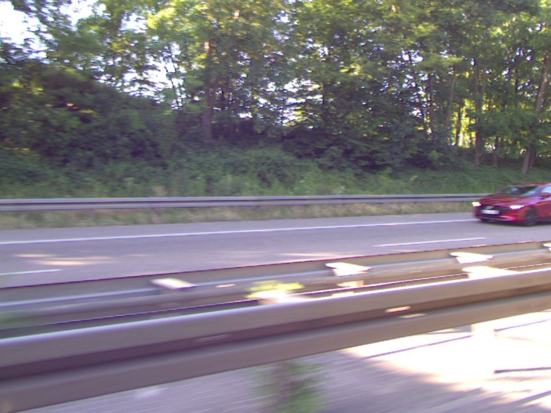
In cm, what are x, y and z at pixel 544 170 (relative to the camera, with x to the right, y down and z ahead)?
(1650, -220, 3719)

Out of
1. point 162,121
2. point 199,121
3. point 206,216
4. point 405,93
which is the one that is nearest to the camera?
point 206,216

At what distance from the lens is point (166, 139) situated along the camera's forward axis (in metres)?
21.7

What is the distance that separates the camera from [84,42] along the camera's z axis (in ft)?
64.1

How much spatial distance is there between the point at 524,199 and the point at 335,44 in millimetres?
11461

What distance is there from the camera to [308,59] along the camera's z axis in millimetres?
27291

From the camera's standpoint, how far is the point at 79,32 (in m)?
21.3

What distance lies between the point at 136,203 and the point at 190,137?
712 cm

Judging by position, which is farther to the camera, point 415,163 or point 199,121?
point 415,163

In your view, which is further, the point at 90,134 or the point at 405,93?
the point at 405,93

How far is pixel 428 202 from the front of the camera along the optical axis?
81.3 feet

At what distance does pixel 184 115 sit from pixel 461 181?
51.7 feet

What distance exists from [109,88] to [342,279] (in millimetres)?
18596

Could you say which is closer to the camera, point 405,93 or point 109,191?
point 109,191

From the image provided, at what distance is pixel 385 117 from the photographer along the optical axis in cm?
3037

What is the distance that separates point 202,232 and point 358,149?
15137mm

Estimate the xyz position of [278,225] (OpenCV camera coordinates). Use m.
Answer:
(0.05, 0.51, 16.49)

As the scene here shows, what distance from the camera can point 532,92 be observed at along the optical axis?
37.3m

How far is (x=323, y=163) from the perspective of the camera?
26859mm

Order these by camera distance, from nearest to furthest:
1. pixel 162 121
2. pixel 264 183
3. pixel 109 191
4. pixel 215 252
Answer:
pixel 215 252
pixel 109 191
pixel 162 121
pixel 264 183

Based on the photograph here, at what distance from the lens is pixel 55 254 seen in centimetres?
1048

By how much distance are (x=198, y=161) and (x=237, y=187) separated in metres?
2.02

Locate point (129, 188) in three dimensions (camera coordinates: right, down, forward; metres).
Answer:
(-5.26, -0.60, 19.99)
